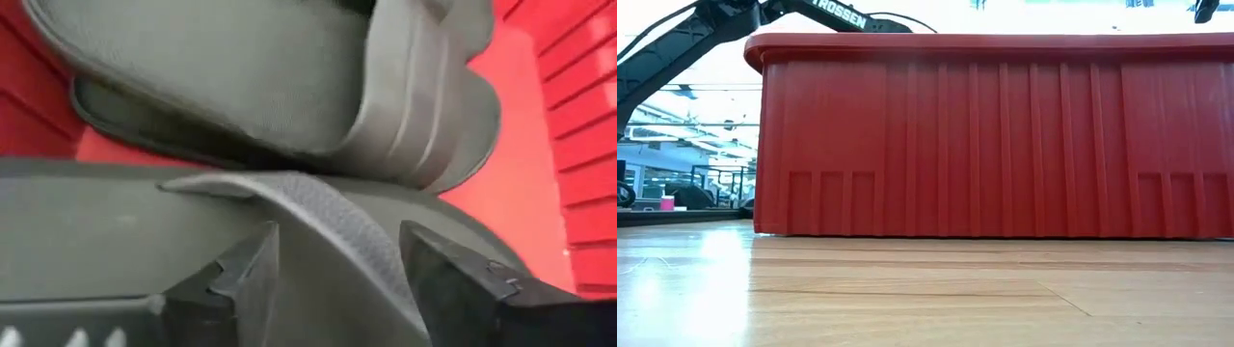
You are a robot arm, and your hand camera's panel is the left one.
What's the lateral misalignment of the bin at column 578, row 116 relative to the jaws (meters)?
right: 0.209 m
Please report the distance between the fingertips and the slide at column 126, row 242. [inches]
3.6 in
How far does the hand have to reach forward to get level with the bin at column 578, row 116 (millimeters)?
159 mm
